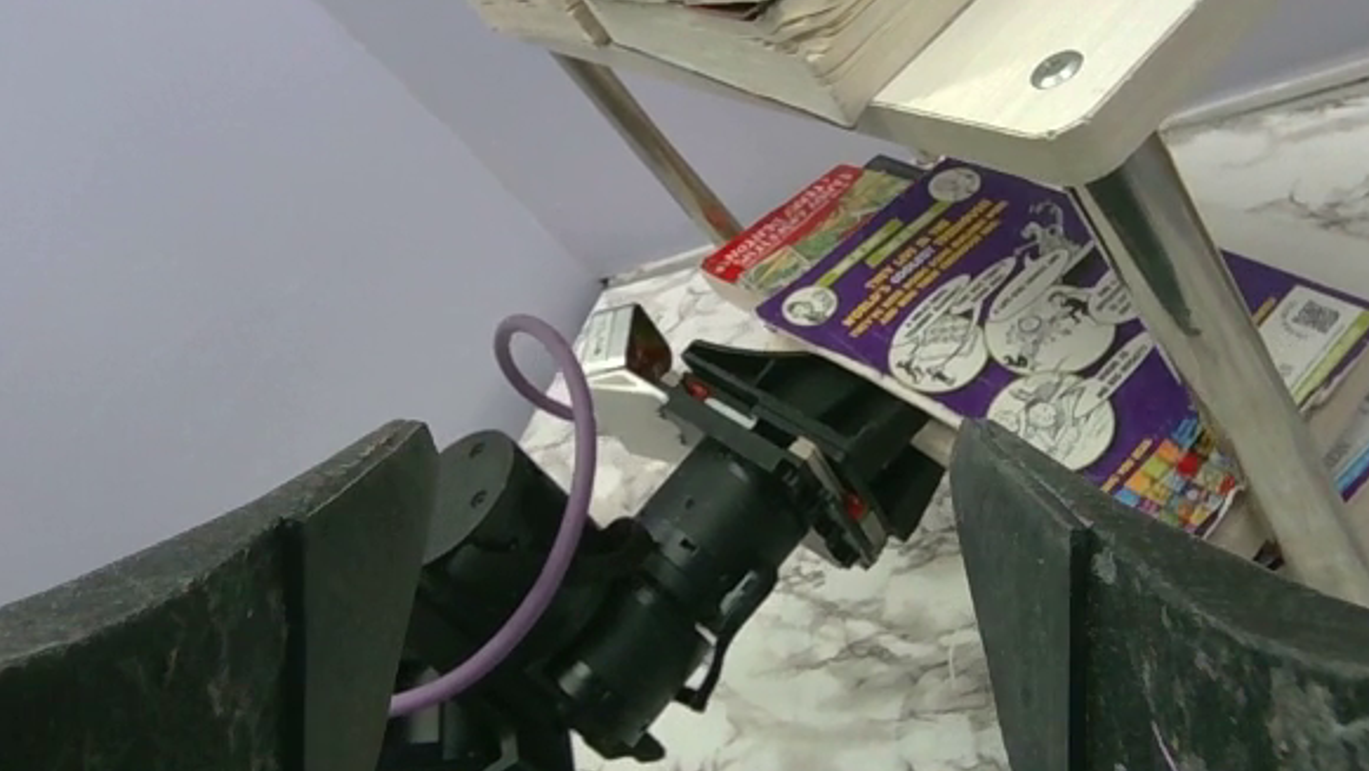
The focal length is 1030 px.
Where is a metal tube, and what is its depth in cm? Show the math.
Position in the image: (1139, 206)
Edge pixels: (1200, 407), (1276, 369)
Size in the image = √((1276 - 1200)² + (407 - 369)²) = 85 px
True size ≈ 2.1 cm
Depth = focal length × true size / size in the image = 1030 × 2.1 / 85 = 25.4 cm
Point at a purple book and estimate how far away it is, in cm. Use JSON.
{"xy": [964, 300], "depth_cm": 40.3}
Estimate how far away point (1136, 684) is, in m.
0.083
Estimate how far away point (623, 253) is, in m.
1.132
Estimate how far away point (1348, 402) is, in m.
0.329
